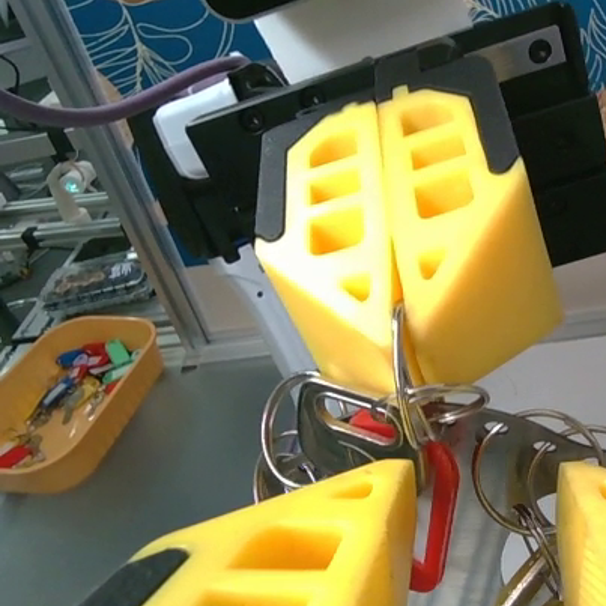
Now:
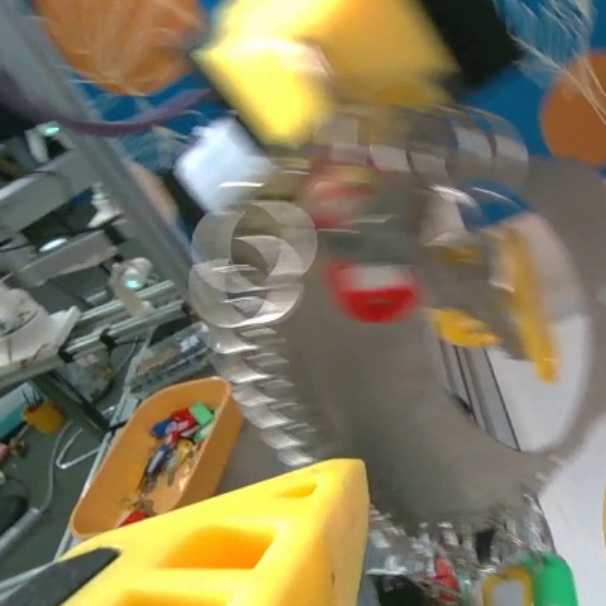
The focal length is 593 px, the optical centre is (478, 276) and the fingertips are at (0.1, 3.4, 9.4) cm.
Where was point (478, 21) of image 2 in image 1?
[582, 170]
